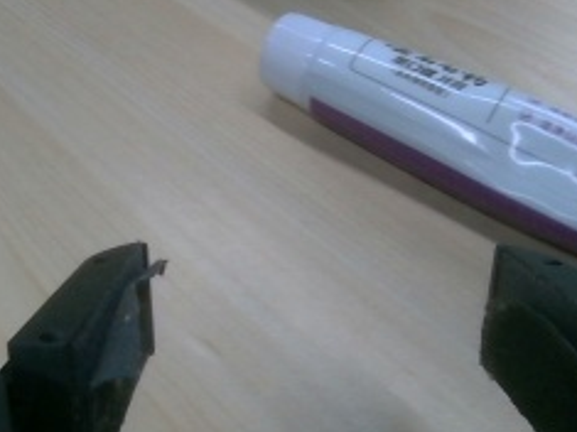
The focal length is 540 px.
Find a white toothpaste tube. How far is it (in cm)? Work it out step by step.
Pixel: (529, 160)
Edges: (513, 223), (562, 111)
Size in pixels = sqrt((562 - 513)**2 + (223 - 111)**2) = 122 px
True size ~ 3.4 cm
Depth = focal length * true size / size in pixels = 540 * 3.4 / 122 = 15.0 cm
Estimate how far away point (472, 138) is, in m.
0.154
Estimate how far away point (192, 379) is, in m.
0.144
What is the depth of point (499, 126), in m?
0.151
